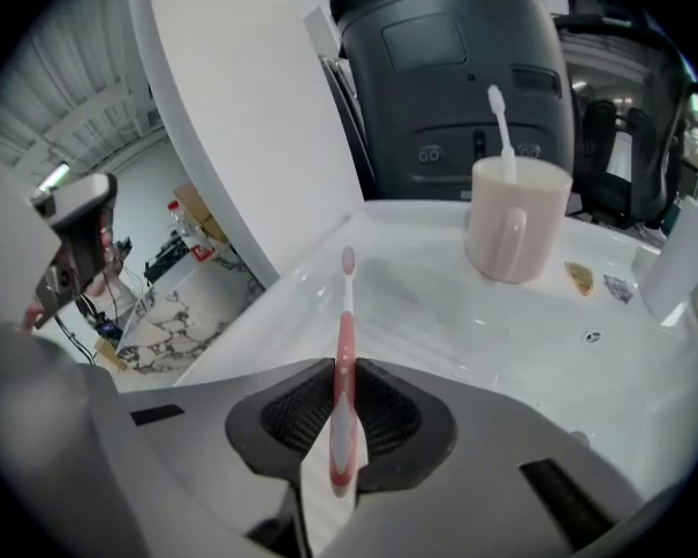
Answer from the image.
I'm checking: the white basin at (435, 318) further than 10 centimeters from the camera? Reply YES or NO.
YES.
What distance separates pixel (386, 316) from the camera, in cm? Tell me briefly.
Somewhere near 20.7 centimeters.
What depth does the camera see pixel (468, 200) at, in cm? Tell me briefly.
The depth is 35.2 centimeters.
